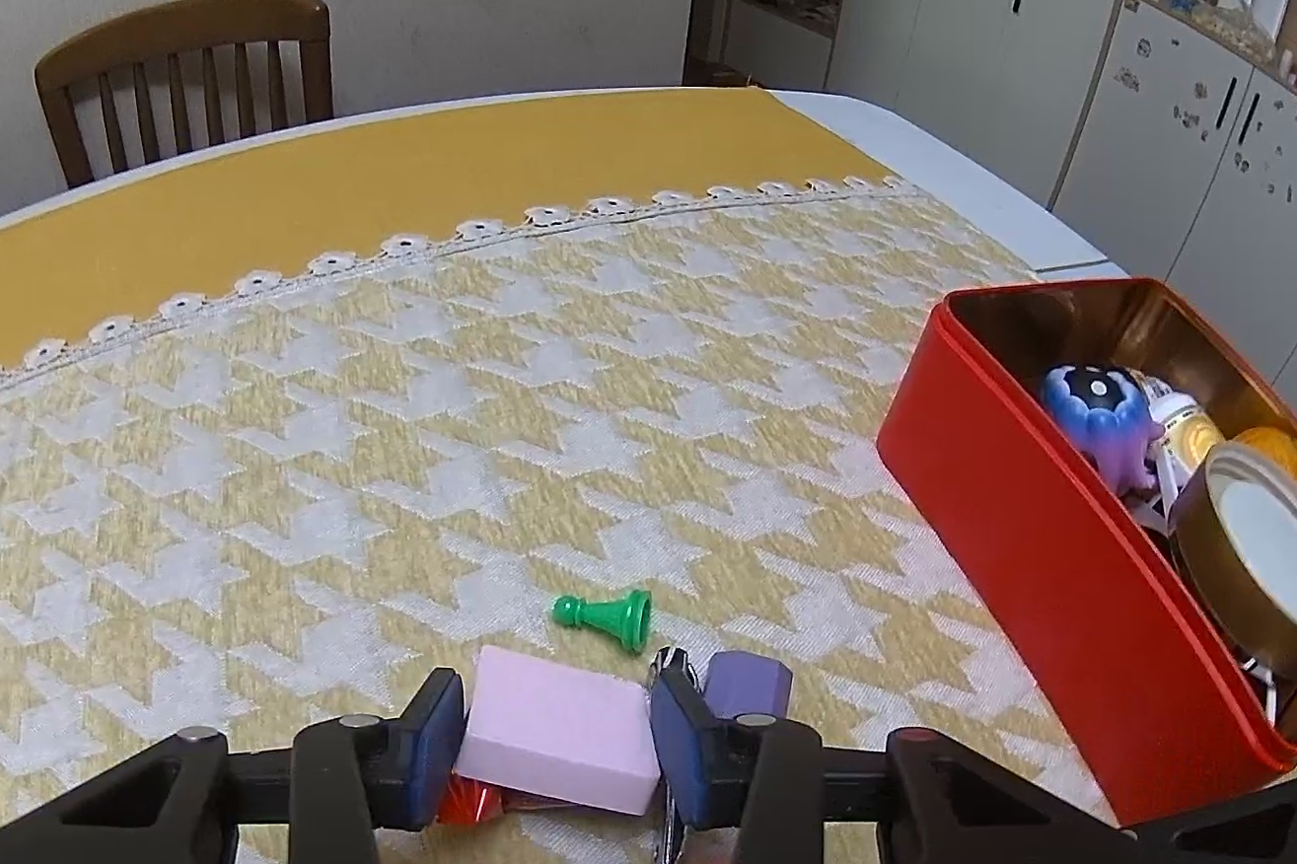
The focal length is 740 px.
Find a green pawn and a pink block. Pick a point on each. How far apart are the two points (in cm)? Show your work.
Green pawn: pixel (626, 619), depth ≈ 18.8 cm
Pink block: pixel (555, 731), depth ≈ 14.0 cm
Gap in the image plane ≈ 2.4 cm
Depth gap = 18.8 − 14.0 = 4.8 cm
Distance = √(gap in the image plane² + depth gap²) = √(2.4² + 4.8²) = 5.4 cm
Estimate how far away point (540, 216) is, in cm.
33.4
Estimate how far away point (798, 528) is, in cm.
22.5
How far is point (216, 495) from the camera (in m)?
0.222
